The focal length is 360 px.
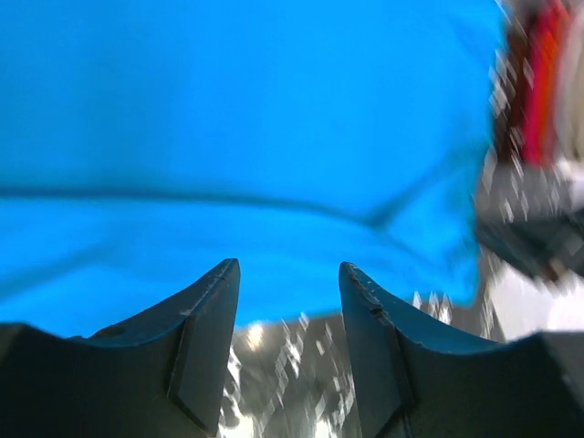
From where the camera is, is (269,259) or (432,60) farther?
(432,60)

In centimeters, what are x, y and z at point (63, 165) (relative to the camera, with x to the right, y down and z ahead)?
(-13.5, -3.3, 20.7)

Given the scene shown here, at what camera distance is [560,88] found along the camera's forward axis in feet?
1.64

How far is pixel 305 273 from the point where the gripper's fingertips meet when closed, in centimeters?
18.0

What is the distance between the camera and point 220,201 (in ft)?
0.88

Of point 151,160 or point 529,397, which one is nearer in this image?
point 529,397

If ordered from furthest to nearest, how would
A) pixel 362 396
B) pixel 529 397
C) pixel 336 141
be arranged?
pixel 336 141 → pixel 362 396 → pixel 529 397

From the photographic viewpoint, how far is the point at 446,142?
42.1 cm

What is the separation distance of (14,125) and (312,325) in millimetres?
279

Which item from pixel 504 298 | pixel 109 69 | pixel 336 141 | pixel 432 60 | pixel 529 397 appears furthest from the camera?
pixel 504 298

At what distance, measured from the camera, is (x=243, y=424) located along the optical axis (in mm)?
320

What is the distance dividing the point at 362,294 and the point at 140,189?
7.16 inches

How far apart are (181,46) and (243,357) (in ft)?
0.81

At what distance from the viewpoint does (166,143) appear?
23.9 cm

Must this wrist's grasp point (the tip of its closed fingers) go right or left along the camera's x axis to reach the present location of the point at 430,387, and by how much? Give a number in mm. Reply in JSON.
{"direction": "right", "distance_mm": 23}

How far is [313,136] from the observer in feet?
1.02

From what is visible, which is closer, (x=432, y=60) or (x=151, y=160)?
(x=151, y=160)

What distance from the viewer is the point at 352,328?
0.12 metres

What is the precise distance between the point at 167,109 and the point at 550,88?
549 millimetres

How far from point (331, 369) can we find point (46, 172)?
1.027 ft

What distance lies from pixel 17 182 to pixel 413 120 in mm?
351

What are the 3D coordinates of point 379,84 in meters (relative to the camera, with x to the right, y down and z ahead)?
(0.084, -0.135, 0.346)

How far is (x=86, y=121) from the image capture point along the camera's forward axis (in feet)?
0.69

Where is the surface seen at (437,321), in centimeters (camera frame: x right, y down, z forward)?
(3.5, 2.4, 8.6)

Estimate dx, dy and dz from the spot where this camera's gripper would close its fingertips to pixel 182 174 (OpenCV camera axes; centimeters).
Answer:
(-7.6, -5.3, 9.9)

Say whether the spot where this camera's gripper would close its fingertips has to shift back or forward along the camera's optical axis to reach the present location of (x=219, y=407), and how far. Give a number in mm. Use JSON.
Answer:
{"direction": "back", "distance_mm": 32}

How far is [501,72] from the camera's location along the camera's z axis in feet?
1.56
